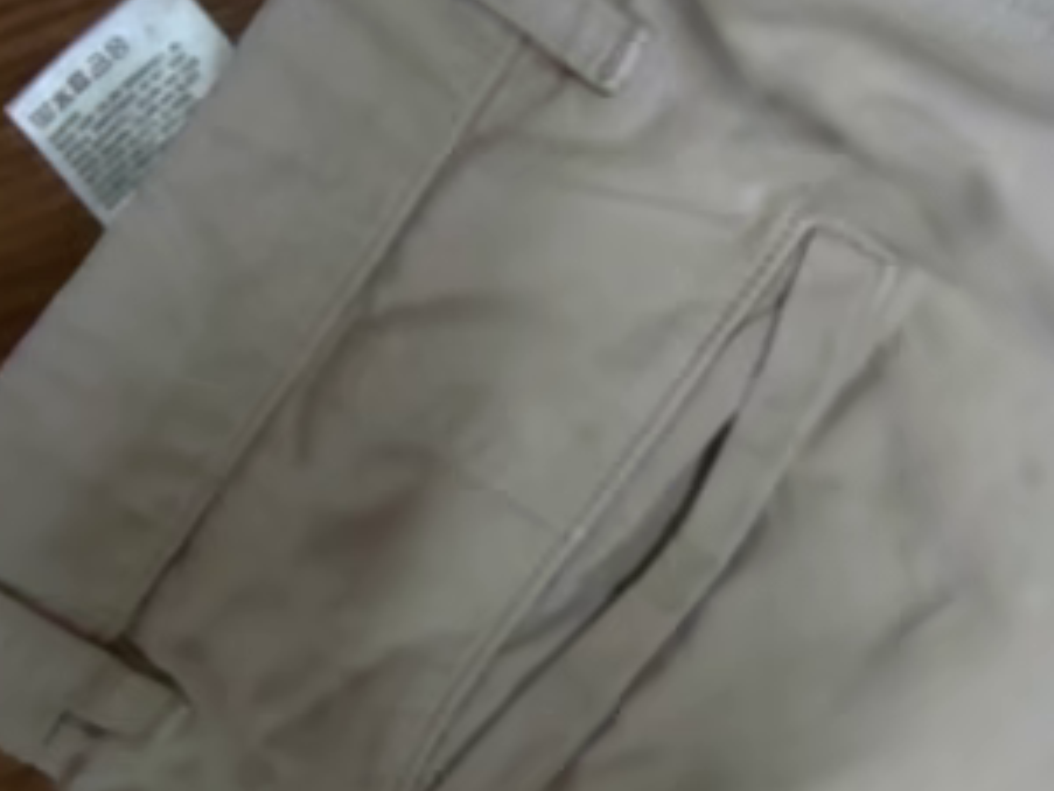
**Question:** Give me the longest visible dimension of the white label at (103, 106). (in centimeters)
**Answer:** Looks like 3.7 cm.

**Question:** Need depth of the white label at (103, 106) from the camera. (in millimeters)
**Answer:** About 194 mm from the camera.

